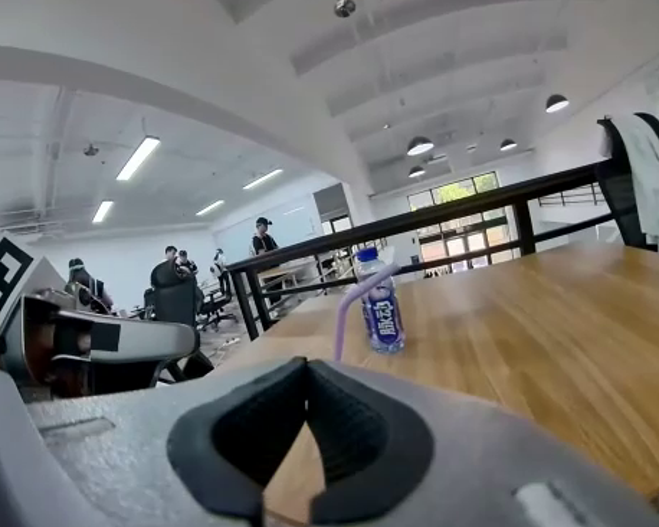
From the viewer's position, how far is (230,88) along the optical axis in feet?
4.725

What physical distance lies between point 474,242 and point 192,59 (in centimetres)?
820.7

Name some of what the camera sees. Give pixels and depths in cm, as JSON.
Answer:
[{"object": "straw", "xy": [341, 324], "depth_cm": 19.6}, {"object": "bottle", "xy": [379, 301], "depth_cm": 40.4}]

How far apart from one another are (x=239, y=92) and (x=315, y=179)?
4401 millimetres

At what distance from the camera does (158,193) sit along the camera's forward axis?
4567 mm

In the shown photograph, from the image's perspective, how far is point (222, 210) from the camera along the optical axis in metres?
6.034

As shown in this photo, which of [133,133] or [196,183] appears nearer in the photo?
[133,133]

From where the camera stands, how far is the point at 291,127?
7.800 feet

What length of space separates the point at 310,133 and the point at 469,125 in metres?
5.341

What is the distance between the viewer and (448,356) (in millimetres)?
358

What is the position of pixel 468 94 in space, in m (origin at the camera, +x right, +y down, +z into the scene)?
(3.451, -3.932, 3.995)

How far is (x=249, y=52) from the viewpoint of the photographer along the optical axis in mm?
1729

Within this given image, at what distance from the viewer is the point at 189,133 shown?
10.143 ft

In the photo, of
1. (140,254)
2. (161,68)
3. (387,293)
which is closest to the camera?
(387,293)

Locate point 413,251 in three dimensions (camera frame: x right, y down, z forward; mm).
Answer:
(2803, -388, 7117)

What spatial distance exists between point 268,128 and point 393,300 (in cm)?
218.6

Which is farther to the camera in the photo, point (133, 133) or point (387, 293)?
point (133, 133)

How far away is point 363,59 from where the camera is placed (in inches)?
112.85
